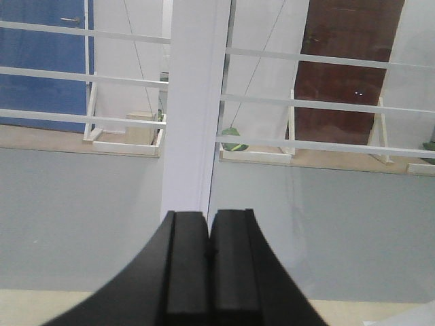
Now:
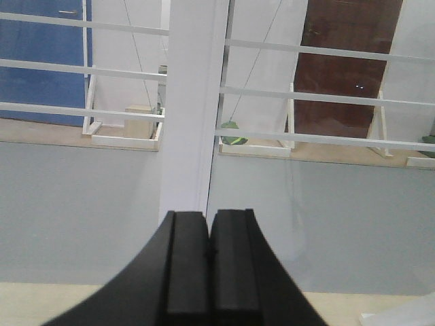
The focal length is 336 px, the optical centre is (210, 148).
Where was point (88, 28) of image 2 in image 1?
[90, 36]
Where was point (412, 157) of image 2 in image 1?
[413, 163]
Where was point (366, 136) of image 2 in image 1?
[366, 143]
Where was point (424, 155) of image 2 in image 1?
[425, 162]
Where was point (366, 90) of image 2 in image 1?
[366, 97]
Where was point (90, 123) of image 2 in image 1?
[91, 129]
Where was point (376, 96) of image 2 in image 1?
[376, 103]
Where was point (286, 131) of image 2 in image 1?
[287, 138]
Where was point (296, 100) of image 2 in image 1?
[296, 108]
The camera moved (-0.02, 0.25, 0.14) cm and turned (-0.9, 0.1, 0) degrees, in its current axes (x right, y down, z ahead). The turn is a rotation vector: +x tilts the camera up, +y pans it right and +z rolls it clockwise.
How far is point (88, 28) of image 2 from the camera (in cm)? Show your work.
In image 1: (90, 36)
Lens distortion: small
Without the rotation = (90, 36) rotated by (0.9, -0.1, 0) degrees = (89, 30)
Disparity in y = 30 - 28 = 2 px, too small to triangulate
Depth by eye: about 50.9 cm
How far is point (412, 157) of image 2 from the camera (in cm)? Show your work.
In image 1: (413, 163)
Lens distortion: small
Without the rotation = (413, 163) rotated by (0.9, -0.1, 0) degrees = (412, 158)
Disparity in y = 158 - 157 = 1 px, too small to triangulate
Depth by eye: about 54.7 cm
